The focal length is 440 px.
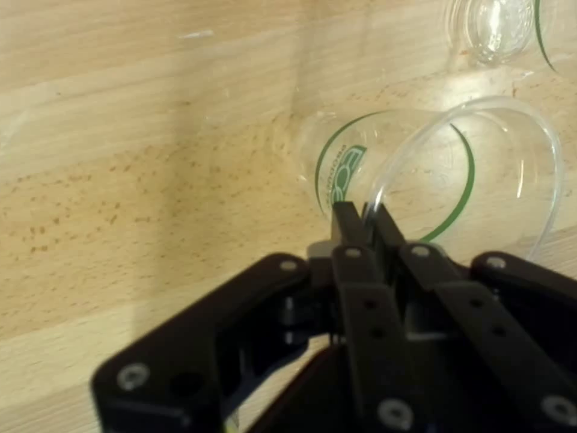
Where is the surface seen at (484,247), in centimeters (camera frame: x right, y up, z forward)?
(13.0, -2.1, 29.3)

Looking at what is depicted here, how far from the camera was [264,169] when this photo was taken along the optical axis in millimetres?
255

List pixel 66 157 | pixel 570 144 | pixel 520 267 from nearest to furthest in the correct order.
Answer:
1. pixel 520 267
2. pixel 66 157
3. pixel 570 144

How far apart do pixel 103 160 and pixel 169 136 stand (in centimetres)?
3.7

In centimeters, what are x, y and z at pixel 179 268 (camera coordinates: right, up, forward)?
(-6.4, -3.0, 25.8)

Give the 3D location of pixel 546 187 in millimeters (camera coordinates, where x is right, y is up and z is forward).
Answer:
(171, 19, 292)

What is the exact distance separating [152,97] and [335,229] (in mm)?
139

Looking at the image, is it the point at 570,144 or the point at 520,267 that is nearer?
the point at 520,267

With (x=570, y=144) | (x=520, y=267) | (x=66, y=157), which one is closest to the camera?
(x=520, y=267)

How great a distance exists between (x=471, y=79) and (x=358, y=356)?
239 millimetres

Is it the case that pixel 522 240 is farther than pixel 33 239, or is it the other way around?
pixel 522 240

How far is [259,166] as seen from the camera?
254mm

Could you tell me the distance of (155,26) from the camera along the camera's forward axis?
0.757 ft

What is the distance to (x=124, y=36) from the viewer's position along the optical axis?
228mm

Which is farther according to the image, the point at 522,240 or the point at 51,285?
the point at 522,240

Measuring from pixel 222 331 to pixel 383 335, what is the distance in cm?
3.3

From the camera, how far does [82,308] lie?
0.253m

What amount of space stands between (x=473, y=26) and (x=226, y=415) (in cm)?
26.0

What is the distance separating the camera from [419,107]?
264 millimetres

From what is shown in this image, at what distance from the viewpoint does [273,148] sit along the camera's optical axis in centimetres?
25.3

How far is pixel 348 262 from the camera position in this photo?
0.121 m

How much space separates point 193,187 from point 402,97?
0.133 m

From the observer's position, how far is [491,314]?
0.307 ft
